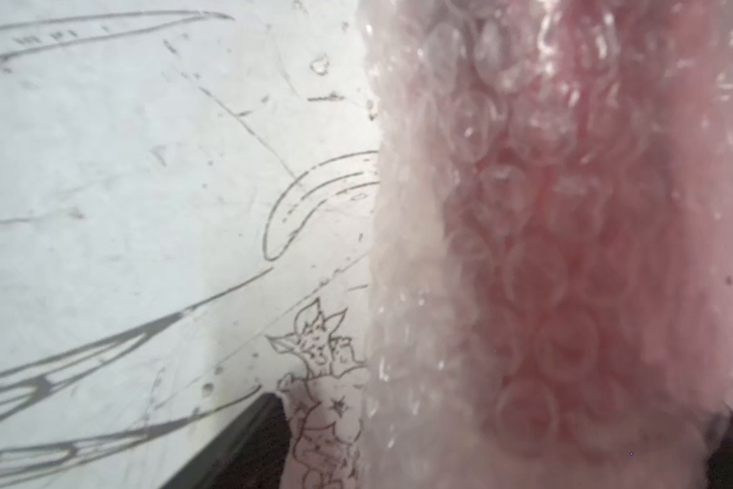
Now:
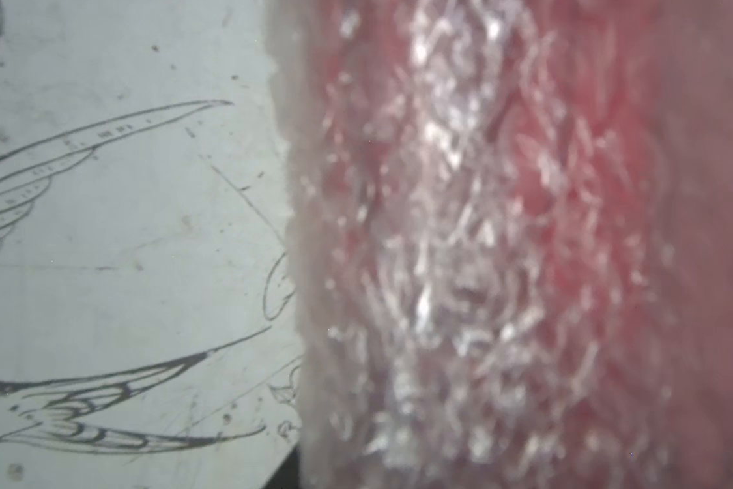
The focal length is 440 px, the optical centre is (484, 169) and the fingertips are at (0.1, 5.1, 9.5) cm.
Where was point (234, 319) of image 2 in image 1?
[223, 266]
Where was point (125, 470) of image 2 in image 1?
out of view
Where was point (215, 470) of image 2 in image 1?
[189, 456]
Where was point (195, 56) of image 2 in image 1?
out of view
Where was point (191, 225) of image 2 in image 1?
[165, 157]
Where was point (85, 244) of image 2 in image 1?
out of view
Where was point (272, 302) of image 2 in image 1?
[274, 241]
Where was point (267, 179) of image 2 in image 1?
[273, 104]
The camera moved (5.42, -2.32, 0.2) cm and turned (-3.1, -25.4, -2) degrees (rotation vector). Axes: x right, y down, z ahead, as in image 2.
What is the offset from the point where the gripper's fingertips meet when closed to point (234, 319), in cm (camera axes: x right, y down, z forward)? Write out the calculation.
In image 1: (223, 266)
Lens distortion: small
Without the rotation = (223, 266) rotated by (3.1, 25.4, 2) degrees = (442, 225)
Disparity in x = 442 - 234 = 208 px
Pixels from centre = 442 - 484 = -42 px
Depth = (focal length * move right - pixels from centre * move ahead) / disparity = (440 * 5.42 - (-42) * 0.2) / 208 = (2384.8 - (-8.4)) / 208 = 2393.2 / 208 = 11.5 cm
Right of the camera: about -6.5 cm
Down from the camera: about 3.7 cm
Offset = (right, down, depth) - fingertips = (-6.5, 3.7, 11.5) - (0.1, 5.1, 9.5) = (-6.6, -1.4, 2.0) cm
Between the fingers? no
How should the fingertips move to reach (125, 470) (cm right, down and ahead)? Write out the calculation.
In image 1: out of view, so can't triangulate
Depth by eye: about 12.2 cm
Right of the camera: about -10.0 cm
Down from the camera: about 7.8 cm
Offset = (right, down, depth) - fingertips = (-10.0, 7.8, 12.2) - (0.1, 5.1, 9.5) = (-10.1, 2.7, 2.7) cm
Between the fingers? no
